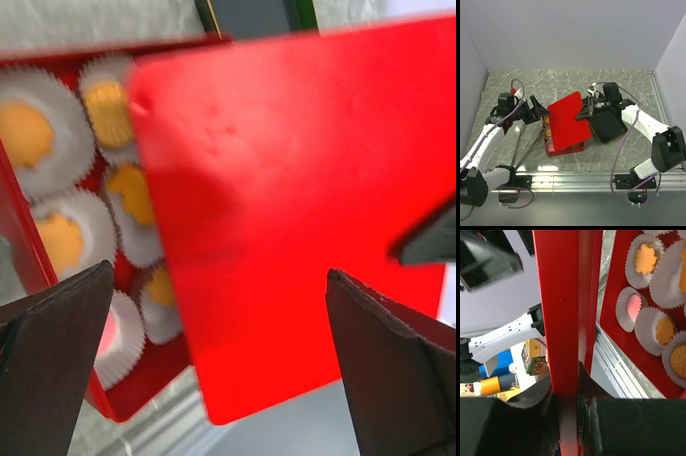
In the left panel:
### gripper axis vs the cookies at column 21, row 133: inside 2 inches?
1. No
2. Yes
1.

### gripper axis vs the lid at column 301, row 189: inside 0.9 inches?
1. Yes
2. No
2.

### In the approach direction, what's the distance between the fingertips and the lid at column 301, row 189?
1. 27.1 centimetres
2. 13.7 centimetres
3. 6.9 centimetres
3.

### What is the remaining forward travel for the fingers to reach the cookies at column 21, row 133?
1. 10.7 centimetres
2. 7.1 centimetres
1.

